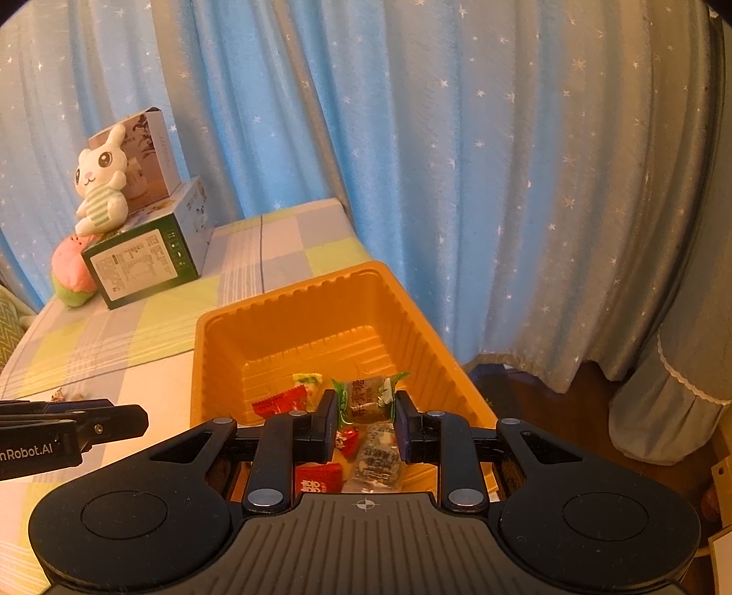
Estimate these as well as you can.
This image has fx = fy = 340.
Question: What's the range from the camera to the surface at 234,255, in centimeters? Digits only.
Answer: 58.7

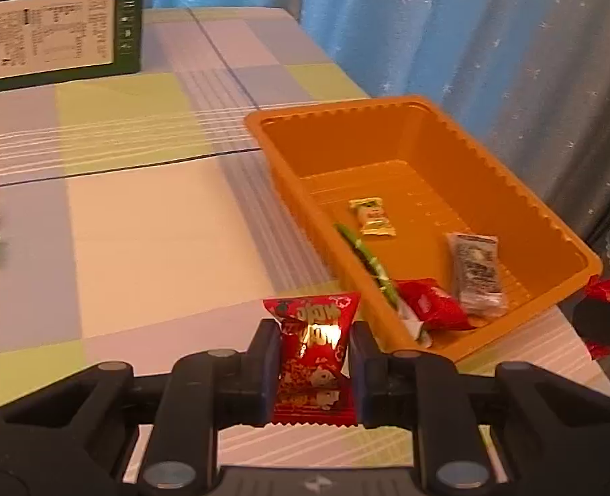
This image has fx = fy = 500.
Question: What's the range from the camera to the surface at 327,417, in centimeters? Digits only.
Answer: 14.2

